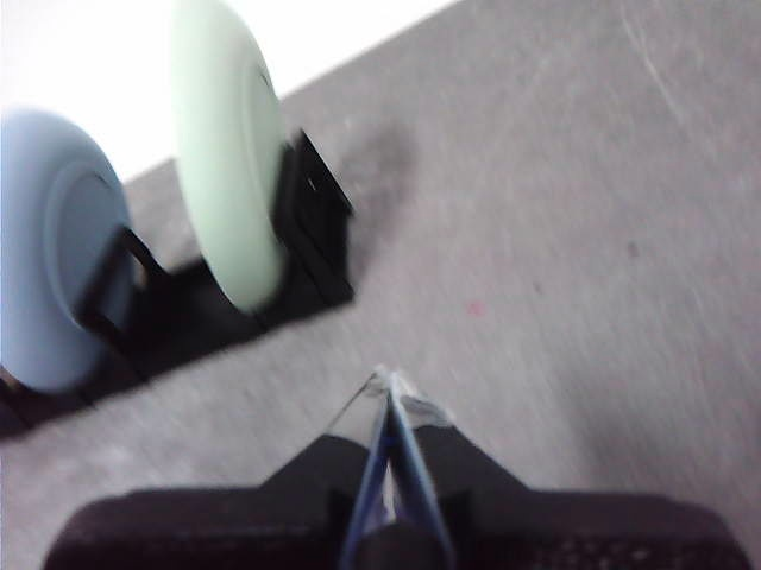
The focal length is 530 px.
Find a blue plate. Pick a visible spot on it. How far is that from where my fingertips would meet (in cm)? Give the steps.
Where the fingertips would meet: pixel (389, 386), depth ≈ 13.4 cm
Blue plate: pixel (54, 249), depth ≈ 35.0 cm
Forward = object depth - fingertip depth = 35.0 - 13.4 = 21.6 cm
Right of the fingertips ≈ -21.8 cm
Down from the fingertips ≈ -4.8 cm
Straight-line distance = √(forward² + right² + down²) = √(21.6² + (-21.8)² + (-4.8)²) = 31.1 cm
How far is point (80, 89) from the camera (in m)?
0.73
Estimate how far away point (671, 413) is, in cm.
22.4
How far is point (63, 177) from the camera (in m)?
0.36
